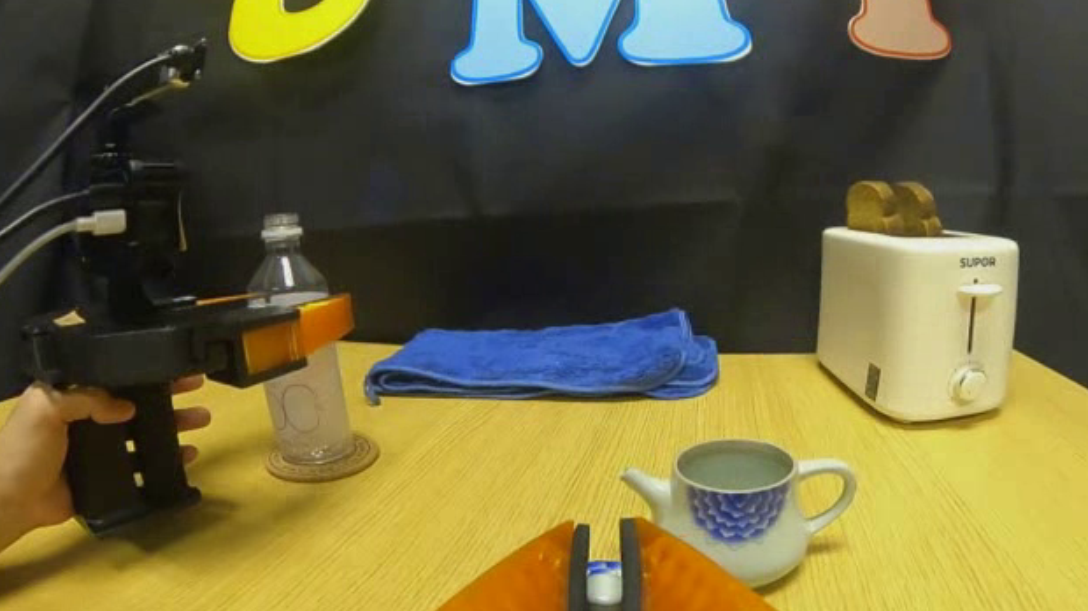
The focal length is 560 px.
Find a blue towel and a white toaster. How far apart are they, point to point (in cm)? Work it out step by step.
Blue towel: at (637, 355), depth ≈ 54.9 cm
White toaster: at (918, 290), depth ≈ 37.3 cm
Difference in the image plane ≈ 21.6 cm
Depth difference = 54.9 - 37.3 = 17.6 cm
Total distance = sqrt(difference in the image plane^2 + depth difference^2) = sqrt(21.6^2 + 17.6^2) = 27.9 cm
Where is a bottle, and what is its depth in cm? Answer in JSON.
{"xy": [302, 390], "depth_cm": 34.2}
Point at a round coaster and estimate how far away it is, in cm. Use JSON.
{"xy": [357, 457], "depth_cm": 37.0}
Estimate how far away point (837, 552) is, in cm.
24.2
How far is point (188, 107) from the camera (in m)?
0.64
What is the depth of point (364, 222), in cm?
67.3
